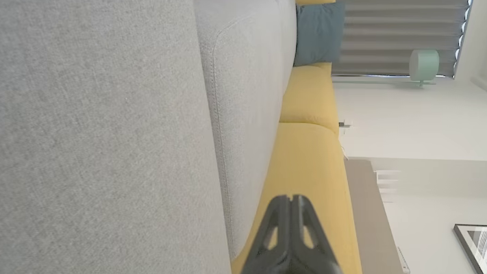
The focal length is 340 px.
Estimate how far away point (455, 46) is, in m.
3.495
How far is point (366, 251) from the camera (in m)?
1.378
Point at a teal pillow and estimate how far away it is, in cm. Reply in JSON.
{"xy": [320, 16], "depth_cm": 256.4}
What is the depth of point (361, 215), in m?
1.586
